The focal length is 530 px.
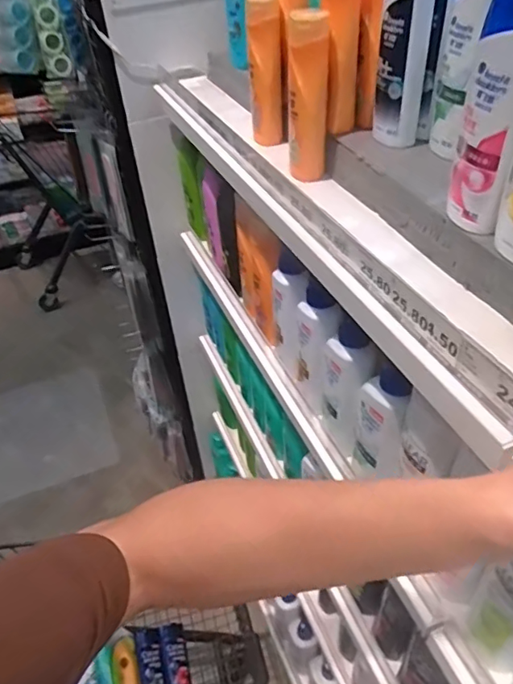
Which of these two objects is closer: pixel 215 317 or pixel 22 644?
pixel 22 644

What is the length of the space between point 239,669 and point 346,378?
75.6 centimetres

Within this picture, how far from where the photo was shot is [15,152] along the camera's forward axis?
2004 mm

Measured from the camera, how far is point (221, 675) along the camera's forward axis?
100.0cm

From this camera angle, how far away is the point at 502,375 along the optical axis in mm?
347

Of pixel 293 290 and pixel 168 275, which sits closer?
pixel 293 290

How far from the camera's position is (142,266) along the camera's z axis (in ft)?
3.846

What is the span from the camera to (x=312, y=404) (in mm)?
726

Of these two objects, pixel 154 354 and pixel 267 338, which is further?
pixel 154 354

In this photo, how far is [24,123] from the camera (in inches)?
89.07

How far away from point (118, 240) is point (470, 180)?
0.890m

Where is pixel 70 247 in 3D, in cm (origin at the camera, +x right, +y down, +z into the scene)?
(-83.0, -41.9, 235.7)

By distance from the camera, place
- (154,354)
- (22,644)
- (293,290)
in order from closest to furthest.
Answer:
(22,644) → (293,290) → (154,354)

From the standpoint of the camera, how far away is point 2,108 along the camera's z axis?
2.226m

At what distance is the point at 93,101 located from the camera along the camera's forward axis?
1.040m

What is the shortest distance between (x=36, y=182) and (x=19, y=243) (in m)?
0.387

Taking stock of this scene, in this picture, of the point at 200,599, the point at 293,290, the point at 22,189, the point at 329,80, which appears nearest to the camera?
the point at 200,599

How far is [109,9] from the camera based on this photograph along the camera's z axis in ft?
2.820

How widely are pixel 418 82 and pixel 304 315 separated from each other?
10.82 inches

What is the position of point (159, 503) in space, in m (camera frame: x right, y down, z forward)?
(-0.063, 0.104, 0.335)

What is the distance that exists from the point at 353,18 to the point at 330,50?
3.5cm

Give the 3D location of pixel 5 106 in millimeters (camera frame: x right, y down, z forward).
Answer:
(-1047, -977, 2218)

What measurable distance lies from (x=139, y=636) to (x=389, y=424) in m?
0.855
